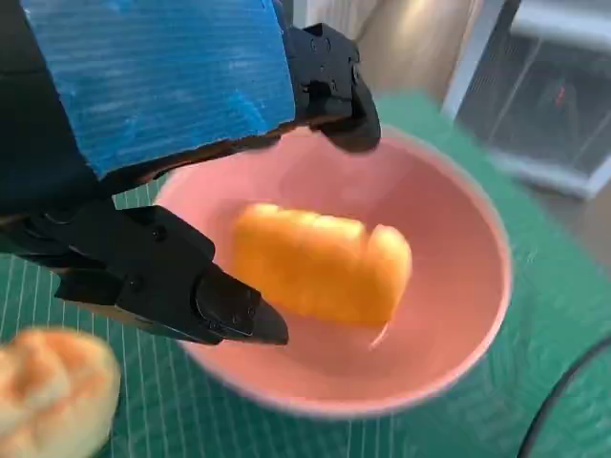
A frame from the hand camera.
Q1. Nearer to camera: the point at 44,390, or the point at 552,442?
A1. point at 44,390

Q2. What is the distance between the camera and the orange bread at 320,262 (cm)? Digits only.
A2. 21.7

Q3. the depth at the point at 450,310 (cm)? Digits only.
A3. 22.7

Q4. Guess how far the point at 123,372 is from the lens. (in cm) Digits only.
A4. 25.1

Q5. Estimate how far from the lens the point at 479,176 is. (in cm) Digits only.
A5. 42.4

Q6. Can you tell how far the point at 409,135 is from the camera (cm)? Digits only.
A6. 45.7

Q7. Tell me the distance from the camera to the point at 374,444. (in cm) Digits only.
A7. 23.4

